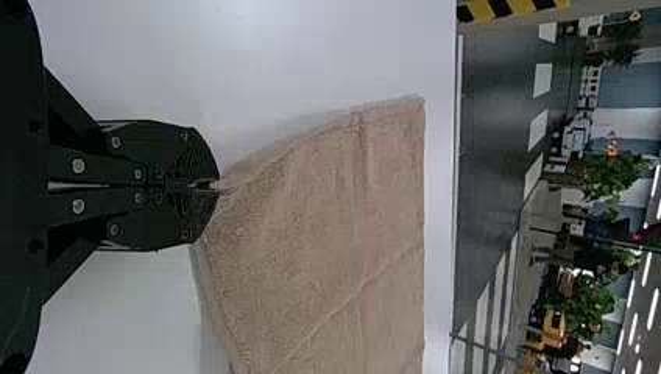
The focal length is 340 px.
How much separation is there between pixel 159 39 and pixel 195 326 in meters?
0.190

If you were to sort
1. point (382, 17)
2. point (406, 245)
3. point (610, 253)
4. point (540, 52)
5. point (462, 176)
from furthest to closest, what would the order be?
point (610, 253) > point (540, 52) > point (462, 176) > point (406, 245) > point (382, 17)

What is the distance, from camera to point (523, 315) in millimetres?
7138

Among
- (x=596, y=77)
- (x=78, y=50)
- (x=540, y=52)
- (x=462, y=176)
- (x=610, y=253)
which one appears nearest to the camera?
(x=78, y=50)

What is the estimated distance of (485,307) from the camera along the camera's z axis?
4684 mm

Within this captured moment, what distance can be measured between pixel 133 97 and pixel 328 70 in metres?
0.164

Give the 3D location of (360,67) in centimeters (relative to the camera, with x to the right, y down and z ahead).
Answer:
(3.0, -11.7, 33.3)

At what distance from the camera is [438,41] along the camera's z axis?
0.457 metres

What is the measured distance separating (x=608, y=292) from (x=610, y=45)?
765.8 cm

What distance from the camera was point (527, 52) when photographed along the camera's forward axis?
4868 mm

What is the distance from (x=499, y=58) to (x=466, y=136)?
50.38 inches

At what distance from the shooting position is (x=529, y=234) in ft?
21.337

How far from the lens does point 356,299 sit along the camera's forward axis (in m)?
0.368

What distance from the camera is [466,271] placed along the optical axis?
12.479ft

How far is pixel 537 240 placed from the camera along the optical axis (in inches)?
276.88

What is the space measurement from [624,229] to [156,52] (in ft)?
23.164

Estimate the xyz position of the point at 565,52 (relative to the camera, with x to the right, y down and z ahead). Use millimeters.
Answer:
(5659, -3223, 8067)

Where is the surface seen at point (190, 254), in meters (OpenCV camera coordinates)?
(-0.096, 0.048, 0.231)

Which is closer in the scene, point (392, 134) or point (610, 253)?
point (392, 134)

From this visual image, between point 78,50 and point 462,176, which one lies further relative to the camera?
point 462,176

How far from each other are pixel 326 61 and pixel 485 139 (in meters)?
3.833

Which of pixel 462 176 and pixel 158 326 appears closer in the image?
pixel 158 326

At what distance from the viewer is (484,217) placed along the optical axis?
13.312 ft
